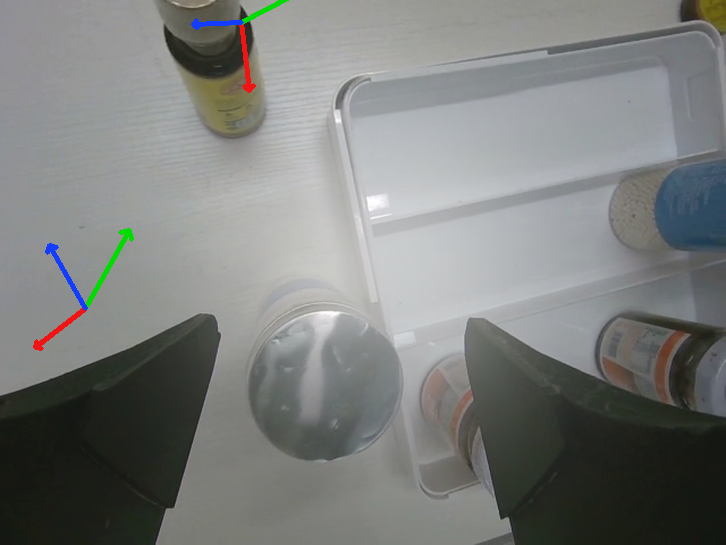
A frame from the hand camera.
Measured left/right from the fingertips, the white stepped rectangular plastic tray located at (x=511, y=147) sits 4.5 in right.
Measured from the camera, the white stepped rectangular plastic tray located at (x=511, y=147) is 12.4 in away.
